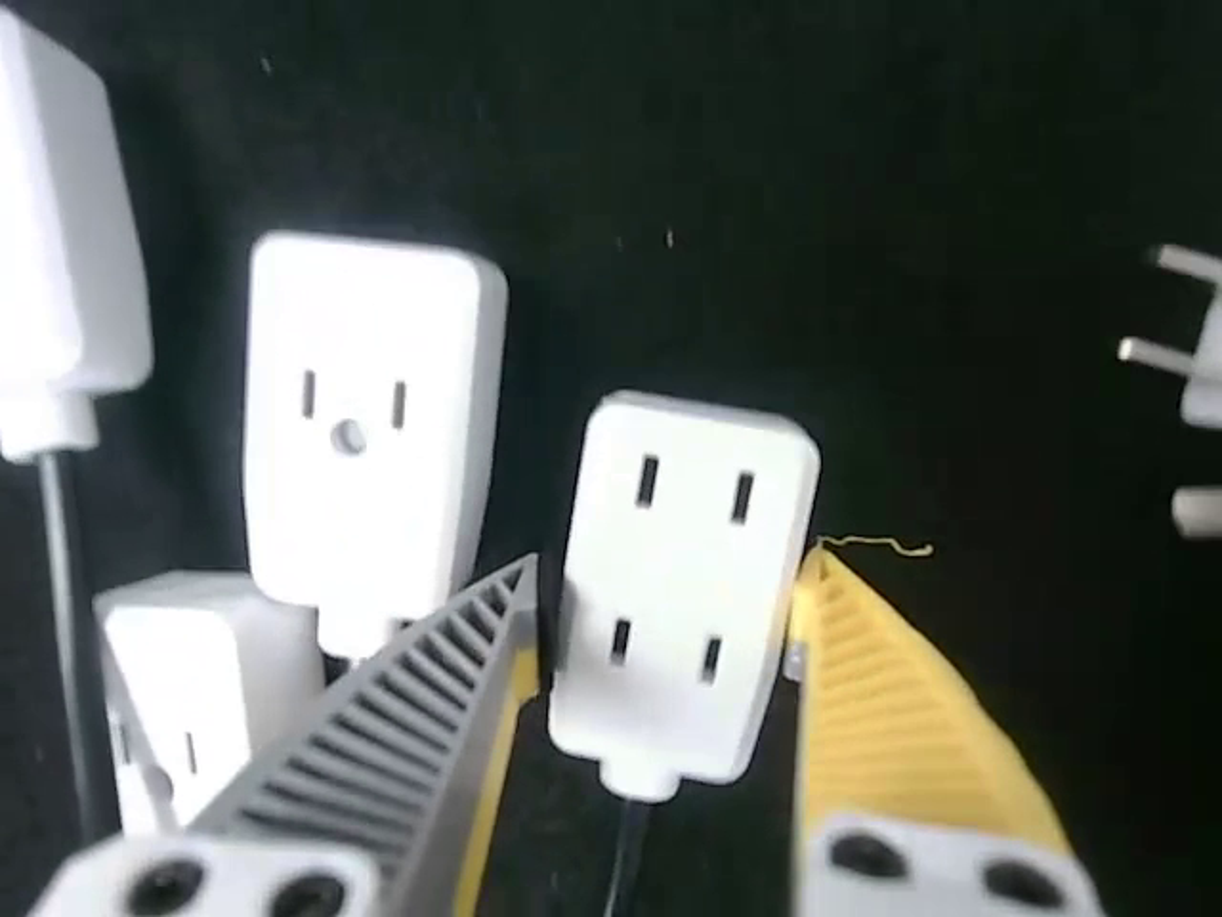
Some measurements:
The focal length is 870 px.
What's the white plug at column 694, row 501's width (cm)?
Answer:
2.8
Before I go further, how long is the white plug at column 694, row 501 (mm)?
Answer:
54
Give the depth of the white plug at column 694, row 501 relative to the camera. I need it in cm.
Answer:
11.0
